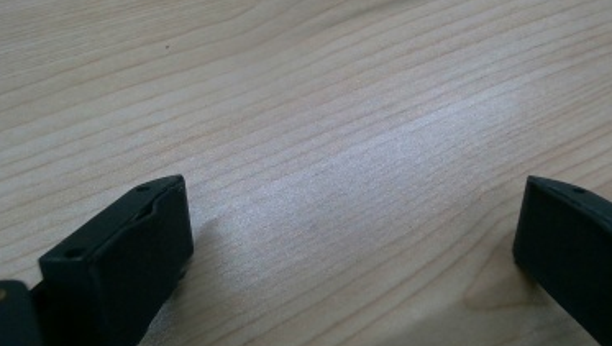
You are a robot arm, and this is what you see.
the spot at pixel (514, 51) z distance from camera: 13 centimeters
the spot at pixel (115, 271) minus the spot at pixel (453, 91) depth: -6 centimeters
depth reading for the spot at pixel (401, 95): 12 centimeters
